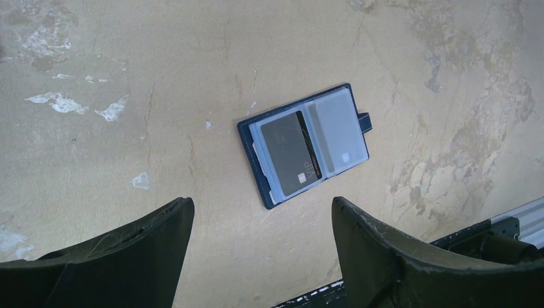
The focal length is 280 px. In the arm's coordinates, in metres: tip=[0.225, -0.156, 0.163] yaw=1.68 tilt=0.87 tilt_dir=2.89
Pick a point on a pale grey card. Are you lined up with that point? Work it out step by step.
Pale grey card: at (336, 132)
Where the gripper would land if it went straight down: (210, 176)
Error right in the image ≈ 0.148 m
Error up in the image ≈ 0.050 m
Image right, in the arm's axes = (cos(yaw), sin(yaw)) = (cos(1.68), sin(1.68)) = (-0.109, 0.994)
Image up, in the arm's axes = (-sin(yaw), cos(yaw)) = (-0.994, -0.109)
Move = error right × image right + error up × image up = 0.148 × (-0.109, 0.994) + 0.050 × (-0.994, -0.109) = (-0.066, 0.142) m
Goal = tip + move = (0.225, -0.156) + (-0.066, 0.142) = (0.159, -0.014) m
Distance to move = √((-0.066)² + 0.142²) = 0.157 m
Lined up (within 0.02 m)? 0.157 ≥ 0.02, so no
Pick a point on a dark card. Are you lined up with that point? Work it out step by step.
Dark card: at (288, 154)
Where the gripper would land if it went straight down: (210, 176)
Error right in the image ≈ 0.085 m
Error up in the image ≈ 0.022 m
Image right, in the arm's axes = (cos(yaw), sin(yaw)) = (cos(1.68), sin(1.68)) = (-0.109, 0.994)
Image up, in the arm's axes = (-sin(yaw), cos(yaw)) = (-0.994, -0.109)
Move = error right × image right + error up × image up = 0.085 × (-0.109, 0.994) + 0.022 × (-0.994, -0.109) = (-0.031, 0.082) m
Goal = tip + move = (0.225, -0.156) + (-0.031, 0.082) = (0.194, -0.074) m
Distance to move = √((-0.031)² + 0.082²) = 0.088 m
Lined up (within 0.02 m)? 0.088 ≥ 0.02, so no
